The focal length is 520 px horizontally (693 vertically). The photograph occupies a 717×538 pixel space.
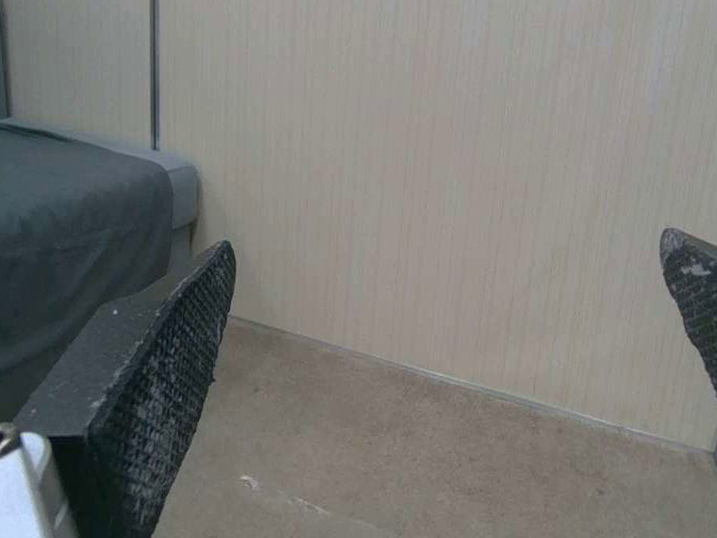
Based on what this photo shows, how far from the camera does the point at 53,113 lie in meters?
1.263

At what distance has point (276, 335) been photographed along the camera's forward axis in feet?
3.725

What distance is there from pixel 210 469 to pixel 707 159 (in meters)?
0.871

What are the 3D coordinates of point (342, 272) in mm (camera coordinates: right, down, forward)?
(-30, 6, 1082)

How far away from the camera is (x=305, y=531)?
0.715 metres

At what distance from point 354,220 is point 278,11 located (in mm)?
343

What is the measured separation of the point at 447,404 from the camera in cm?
98.0

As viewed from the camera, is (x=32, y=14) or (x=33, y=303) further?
(x=32, y=14)

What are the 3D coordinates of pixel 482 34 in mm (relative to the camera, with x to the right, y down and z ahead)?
(218, -308, 874)

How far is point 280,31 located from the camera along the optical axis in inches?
40.13

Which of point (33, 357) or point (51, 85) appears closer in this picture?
point (33, 357)

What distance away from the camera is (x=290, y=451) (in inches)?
33.20

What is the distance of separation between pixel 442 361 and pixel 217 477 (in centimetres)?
46.4

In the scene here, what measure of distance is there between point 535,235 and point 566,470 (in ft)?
1.020

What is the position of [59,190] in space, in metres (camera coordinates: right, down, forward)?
(-0.476, -0.096, 0.865)

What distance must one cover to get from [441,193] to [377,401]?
12.52 inches

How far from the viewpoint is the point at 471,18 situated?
875mm

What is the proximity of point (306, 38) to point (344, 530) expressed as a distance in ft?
2.198

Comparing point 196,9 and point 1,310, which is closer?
point 1,310

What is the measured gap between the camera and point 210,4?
105.7 cm

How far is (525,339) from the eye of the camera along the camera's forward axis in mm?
969
